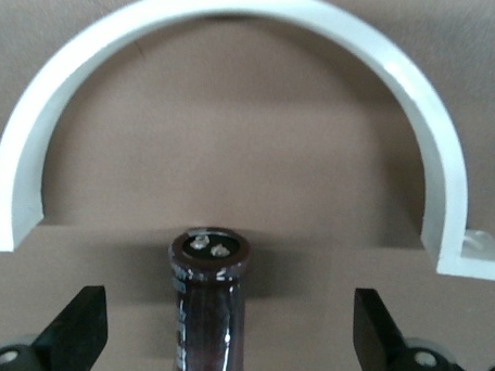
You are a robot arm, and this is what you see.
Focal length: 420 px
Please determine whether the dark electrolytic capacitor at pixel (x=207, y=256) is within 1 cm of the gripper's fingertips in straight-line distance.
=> No.
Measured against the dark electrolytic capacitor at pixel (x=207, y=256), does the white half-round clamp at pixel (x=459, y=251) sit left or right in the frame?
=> Right.
